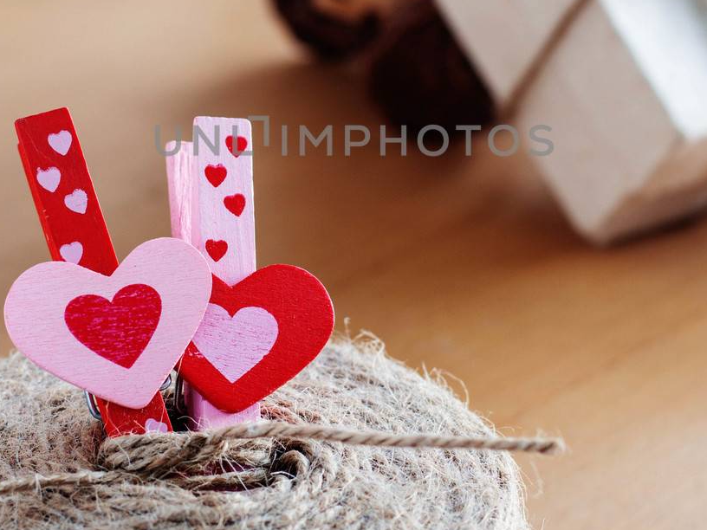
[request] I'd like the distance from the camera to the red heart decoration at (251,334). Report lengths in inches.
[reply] About 8.3 inches
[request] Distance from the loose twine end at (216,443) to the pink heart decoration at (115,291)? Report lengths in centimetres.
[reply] About 1.8 centimetres
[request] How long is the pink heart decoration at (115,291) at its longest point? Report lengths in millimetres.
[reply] About 20 millimetres
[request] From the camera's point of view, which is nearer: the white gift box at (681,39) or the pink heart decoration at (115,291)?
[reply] The pink heart decoration
